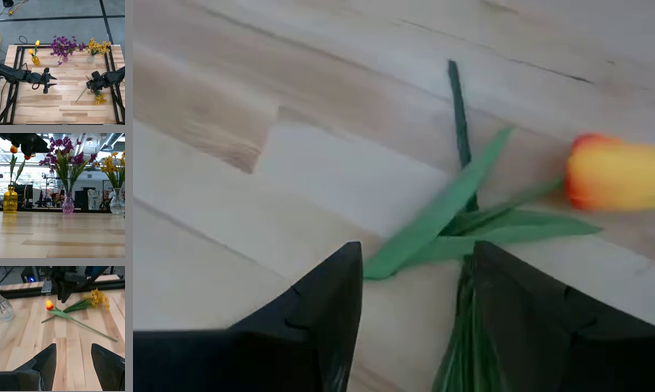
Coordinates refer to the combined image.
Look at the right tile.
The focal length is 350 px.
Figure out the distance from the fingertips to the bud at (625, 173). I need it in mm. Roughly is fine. about 96 mm
